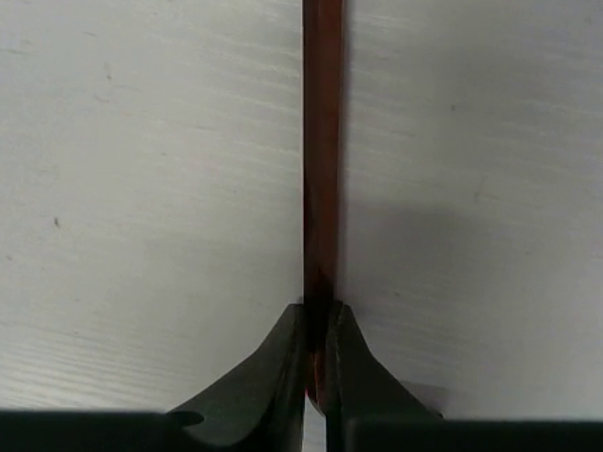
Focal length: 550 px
What's the range from the camera to the dark hex key seen at (323, 111) in cm? Return JSON. Answer: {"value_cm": 12.2}
The point at (595, 129) is it farther from camera than the point at (214, 139)? Return JSON. Answer: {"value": false}
In three-dimensional space, how far apart are the dark hex key seen at (323, 111) and the point at (157, 160) in cm? Return JSON. Answer: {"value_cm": 4.5}
The point at (435, 186) — depth in cm? Return JSON. Answer: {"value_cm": 12.5}
depth of the point at (157, 160)
Measure in cm. Return JSON. Answer: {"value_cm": 14.0}
Depth of the point at (568, 307) from the viewer in cm? Return JSON. Answer: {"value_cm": 12.9}
At what distance from the camera does the point at (336, 116) appear in cm? Return JSON. Answer: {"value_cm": 12.3}
distance the point at (435, 186) and the point at (214, 139)
Measure in cm. Return JSON. Answer: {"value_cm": 5.3}
